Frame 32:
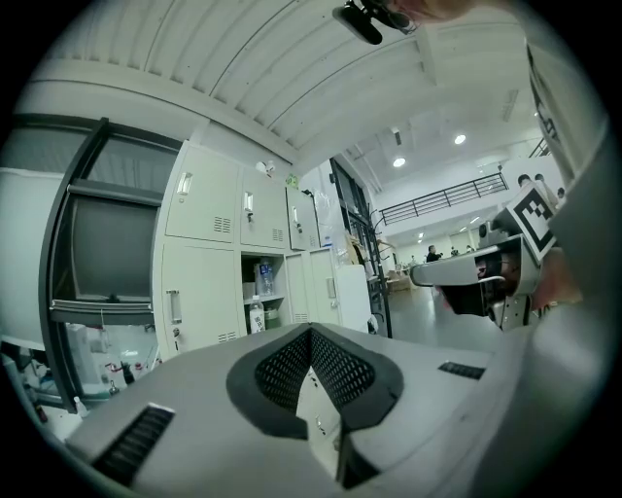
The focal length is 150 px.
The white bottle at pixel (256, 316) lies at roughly 0.57m from the camera.
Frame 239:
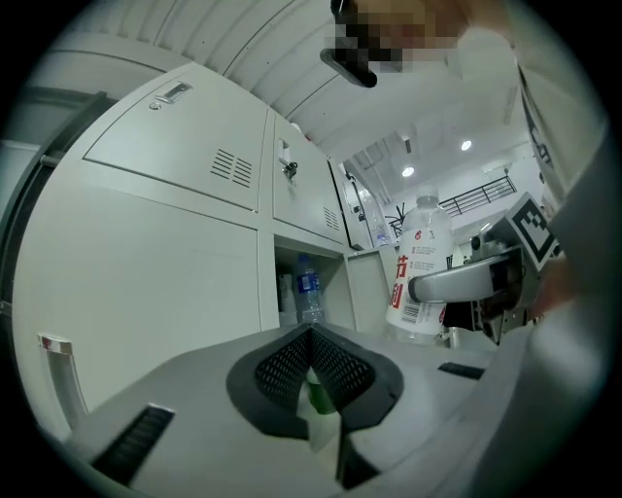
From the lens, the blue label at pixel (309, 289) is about 0.38m away.
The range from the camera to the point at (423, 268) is 0.12m.
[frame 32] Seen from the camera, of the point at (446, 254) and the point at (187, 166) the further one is the point at (446, 254).
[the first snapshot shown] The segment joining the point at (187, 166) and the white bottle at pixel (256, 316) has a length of 0.69m.
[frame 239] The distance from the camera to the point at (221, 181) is 0.18m.
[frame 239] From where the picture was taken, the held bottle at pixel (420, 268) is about 0.13m away.
